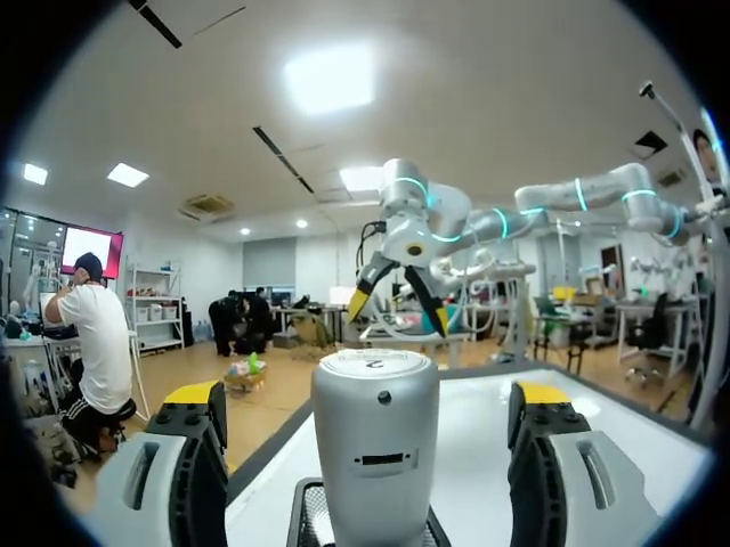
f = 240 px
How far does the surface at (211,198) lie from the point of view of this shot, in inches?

About 122.5in.

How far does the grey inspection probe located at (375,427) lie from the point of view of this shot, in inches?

About 2.4in.

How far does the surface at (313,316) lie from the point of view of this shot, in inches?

About 140.9in.

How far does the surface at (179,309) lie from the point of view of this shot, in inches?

About 140.3in.

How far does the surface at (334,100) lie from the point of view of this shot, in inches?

About 61.8in.

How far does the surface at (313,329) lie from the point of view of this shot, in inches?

About 138.9in.

